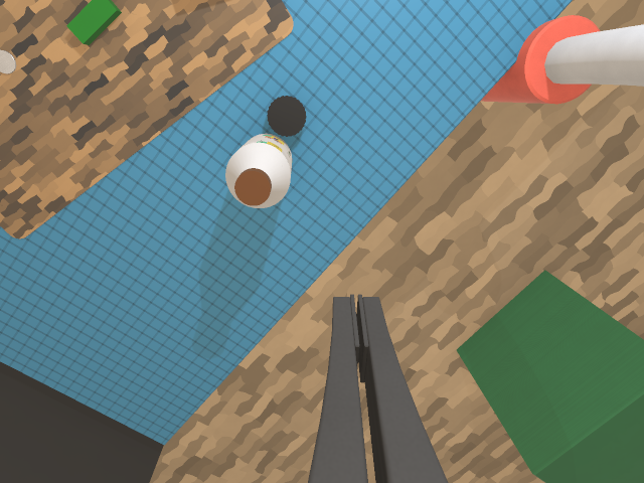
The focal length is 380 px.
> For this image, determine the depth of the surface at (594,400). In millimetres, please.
About 1043 mm.
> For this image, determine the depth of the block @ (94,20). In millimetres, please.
About 393 mm.
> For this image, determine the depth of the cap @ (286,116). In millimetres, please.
About 431 mm.
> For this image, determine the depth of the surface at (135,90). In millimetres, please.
About 429 mm.
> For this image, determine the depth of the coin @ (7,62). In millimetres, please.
About 411 mm.
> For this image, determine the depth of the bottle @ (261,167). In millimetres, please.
About 337 mm.
